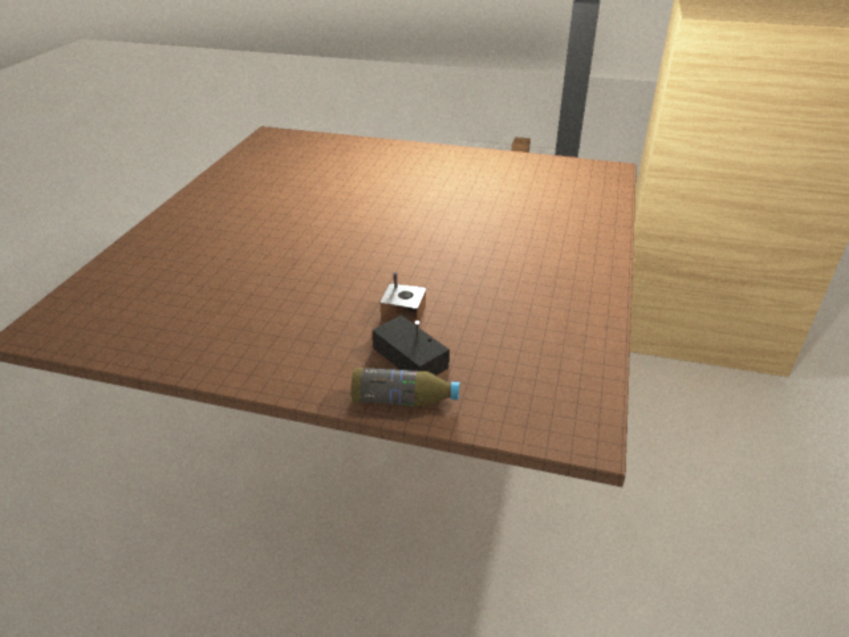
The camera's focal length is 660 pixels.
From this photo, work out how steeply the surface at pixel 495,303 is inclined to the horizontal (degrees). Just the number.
0
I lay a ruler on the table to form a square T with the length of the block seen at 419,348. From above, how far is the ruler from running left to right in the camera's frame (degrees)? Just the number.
41
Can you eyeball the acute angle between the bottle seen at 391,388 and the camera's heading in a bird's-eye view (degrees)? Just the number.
84
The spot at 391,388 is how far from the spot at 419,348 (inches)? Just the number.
5
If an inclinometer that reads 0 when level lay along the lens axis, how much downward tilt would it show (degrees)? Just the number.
37
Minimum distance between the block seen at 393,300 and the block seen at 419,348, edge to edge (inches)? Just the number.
1
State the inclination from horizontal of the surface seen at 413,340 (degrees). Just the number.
2
